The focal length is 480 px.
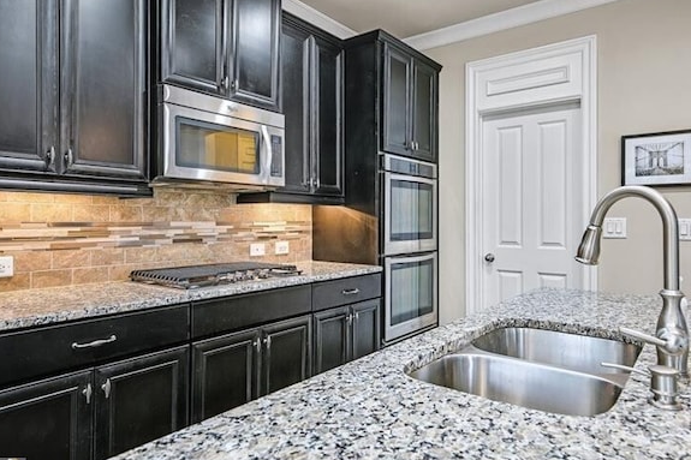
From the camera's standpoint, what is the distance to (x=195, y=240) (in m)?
2.85

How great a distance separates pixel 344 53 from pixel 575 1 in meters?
1.63

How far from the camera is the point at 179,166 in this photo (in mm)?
2228

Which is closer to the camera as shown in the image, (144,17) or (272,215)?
(144,17)

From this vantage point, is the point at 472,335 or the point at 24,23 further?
the point at 24,23

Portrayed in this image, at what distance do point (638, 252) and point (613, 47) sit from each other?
54.1 inches

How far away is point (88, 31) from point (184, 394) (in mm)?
1582

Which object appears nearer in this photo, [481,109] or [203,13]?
[203,13]

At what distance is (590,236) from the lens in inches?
40.7

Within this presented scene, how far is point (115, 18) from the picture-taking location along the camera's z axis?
2066 mm

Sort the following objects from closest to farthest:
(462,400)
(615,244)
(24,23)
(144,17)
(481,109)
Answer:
(462,400) < (24,23) < (144,17) < (615,244) < (481,109)

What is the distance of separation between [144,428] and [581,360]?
1.62m

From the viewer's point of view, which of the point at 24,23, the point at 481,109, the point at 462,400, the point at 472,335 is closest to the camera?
the point at 462,400

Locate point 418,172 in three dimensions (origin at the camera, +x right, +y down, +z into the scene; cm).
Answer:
(56, -45, 368)

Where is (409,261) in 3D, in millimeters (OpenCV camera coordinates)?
(475, 233, 3567)

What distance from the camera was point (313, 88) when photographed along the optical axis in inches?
125

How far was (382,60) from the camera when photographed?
10.9ft

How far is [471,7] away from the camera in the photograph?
351cm

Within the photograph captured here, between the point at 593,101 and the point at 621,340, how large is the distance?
7.63 ft

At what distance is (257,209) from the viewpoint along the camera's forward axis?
3266 mm

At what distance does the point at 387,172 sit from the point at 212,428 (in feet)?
8.84

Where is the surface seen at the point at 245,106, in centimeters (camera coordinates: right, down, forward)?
(-54, -67, 256)

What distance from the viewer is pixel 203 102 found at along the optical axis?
233 cm
